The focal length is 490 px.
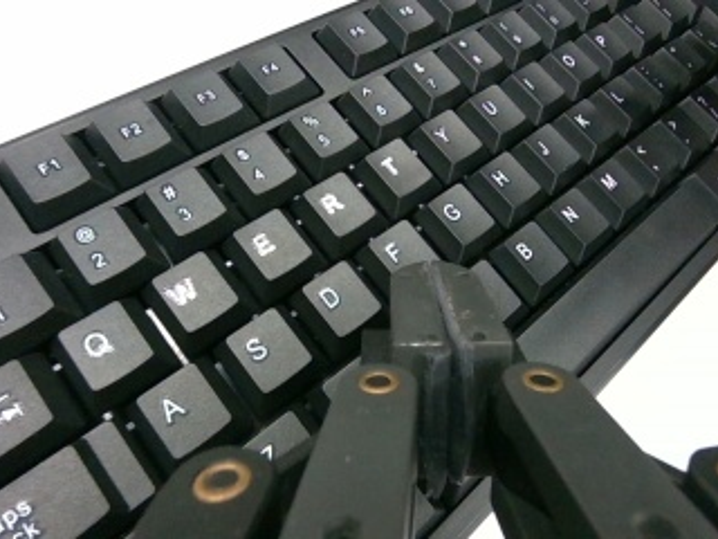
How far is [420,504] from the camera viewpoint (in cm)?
8.0

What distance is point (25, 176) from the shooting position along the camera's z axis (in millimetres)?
106

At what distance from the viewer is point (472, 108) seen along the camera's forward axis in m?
0.135

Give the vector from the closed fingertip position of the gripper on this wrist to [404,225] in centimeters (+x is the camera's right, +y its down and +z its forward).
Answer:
(-0.6, -1.8, 0.4)

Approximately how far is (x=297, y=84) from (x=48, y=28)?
84mm

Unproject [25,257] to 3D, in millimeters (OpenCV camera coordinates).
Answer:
(-66, -2, 101)

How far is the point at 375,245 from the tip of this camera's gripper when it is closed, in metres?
0.018

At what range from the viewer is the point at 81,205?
0.109 m

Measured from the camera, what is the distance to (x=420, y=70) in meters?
0.136

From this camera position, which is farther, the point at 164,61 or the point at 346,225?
the point at 164,61

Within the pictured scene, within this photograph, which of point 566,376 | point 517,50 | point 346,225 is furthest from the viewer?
point 517,50

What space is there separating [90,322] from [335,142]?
0.219 ft

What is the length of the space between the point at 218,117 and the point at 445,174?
5.8 centimetres

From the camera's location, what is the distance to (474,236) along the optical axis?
0.388 ft

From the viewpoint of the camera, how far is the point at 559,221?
4.92 inches

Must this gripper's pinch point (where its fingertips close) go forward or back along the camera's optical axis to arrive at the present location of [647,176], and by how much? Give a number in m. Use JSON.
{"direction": "forward", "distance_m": 0.024}

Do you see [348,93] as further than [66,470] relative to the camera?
Yes

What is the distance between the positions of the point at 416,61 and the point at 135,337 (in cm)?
10.2

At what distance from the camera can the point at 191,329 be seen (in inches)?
3.92

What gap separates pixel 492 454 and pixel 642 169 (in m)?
0.106

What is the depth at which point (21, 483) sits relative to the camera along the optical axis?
0.086 meters

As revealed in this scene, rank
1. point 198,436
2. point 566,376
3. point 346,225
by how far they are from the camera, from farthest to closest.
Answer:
point 346,225 > point 198,436 > point 566,376

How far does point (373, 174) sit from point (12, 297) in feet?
0.260

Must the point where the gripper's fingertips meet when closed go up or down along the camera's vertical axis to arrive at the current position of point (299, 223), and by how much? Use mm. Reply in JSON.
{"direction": "up", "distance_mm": 18}

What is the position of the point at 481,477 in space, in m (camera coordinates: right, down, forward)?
(0.020, 0.034, 0.077)

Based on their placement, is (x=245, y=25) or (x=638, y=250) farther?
(x=245, y=25)

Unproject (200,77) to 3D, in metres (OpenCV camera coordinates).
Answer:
(-0.039, -0.048, 0.123)
